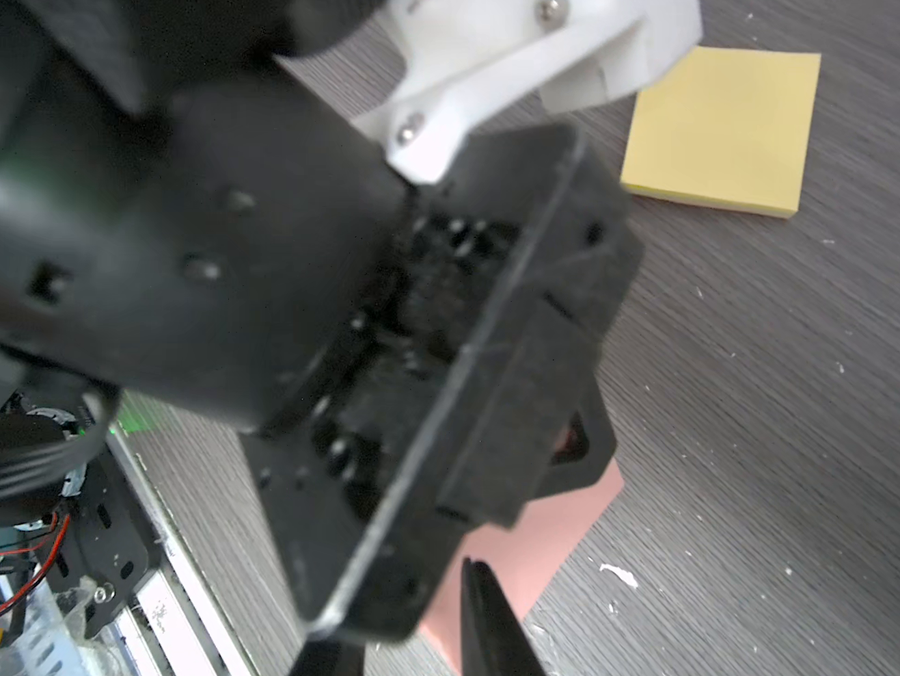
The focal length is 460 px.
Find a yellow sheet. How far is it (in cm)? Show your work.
Position in the image: (721, 120)
Edges: (707, 205), (731, 49)
Span in pixels = sqrt((731 - 707)^2 + (205 - 49)^2) = 158 px
Real span: about 7.4 cm
Distance from the camera = focal length * real span / span in pixels = 460 * 7.4 / 158 = 21.5 cm
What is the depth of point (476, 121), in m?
0.075
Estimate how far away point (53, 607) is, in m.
0.279
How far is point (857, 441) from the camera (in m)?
0.190
